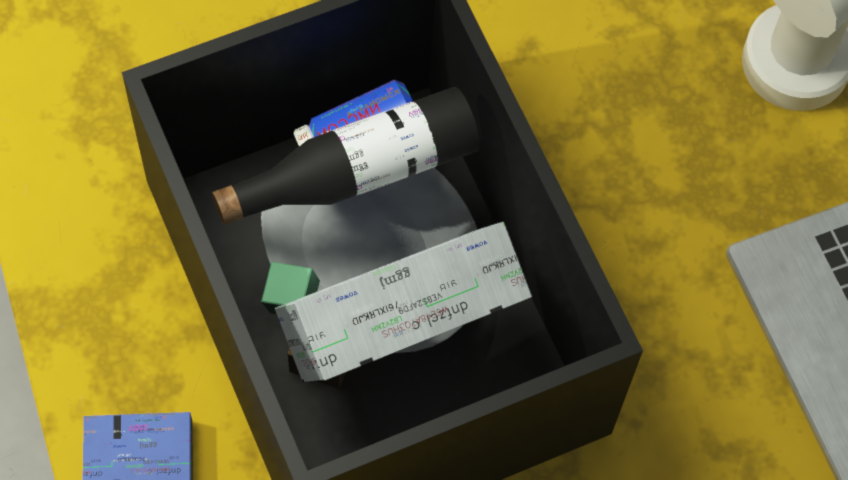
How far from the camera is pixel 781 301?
6.123ft

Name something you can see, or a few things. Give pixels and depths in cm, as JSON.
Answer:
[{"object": "bottle", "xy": [359, 157], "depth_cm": 170.6}]

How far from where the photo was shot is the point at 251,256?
1.878 metres

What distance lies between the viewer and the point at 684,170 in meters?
1.930

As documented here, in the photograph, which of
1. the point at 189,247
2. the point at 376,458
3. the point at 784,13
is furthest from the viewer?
the point at 784,13

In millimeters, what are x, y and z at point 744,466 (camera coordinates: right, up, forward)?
(290, -205, 1814)

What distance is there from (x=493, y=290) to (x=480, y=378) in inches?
6.56

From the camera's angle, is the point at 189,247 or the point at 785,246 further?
the point at 785,246

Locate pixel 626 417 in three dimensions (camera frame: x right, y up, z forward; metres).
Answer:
(0.185, -0.162, 1.829)

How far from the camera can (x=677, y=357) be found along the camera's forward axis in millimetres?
1854

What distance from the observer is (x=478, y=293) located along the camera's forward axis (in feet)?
5.541

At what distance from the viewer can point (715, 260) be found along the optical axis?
6.213 feet

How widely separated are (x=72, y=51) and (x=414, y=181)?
1.200 feet

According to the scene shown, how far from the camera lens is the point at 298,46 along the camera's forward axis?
1.770m

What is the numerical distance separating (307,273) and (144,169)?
0.793 ft

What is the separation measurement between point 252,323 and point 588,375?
0.374 meters

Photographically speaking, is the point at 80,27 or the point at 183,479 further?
the point at 80,27

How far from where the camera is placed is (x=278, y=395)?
1825 mm
